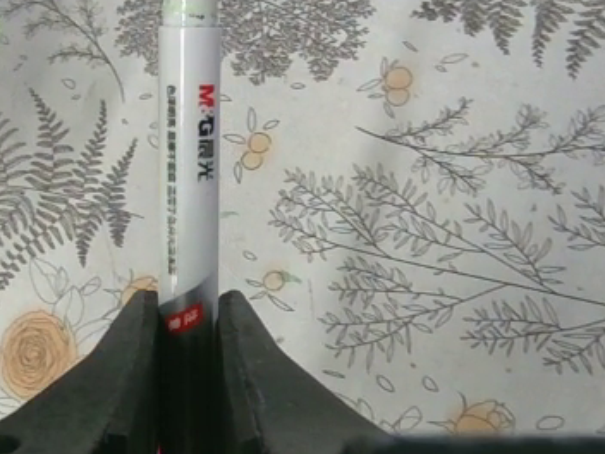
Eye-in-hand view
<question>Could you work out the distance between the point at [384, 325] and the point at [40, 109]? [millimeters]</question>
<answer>Roughly 192 mm</answer>
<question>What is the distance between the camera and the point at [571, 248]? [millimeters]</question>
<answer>Roughly 271 mm</answer>
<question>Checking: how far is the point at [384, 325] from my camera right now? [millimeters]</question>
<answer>Roughly 280 mm</answer>
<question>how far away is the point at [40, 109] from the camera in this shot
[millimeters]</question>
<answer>Roughly 345 mm</answer>
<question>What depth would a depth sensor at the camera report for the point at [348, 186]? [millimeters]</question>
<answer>Roughly 296 mm</answer>
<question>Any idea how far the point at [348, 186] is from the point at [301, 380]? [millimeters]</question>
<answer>Roughly 202 mm</answer>
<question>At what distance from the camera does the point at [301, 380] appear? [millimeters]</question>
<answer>Roughly 98 mm</answer>
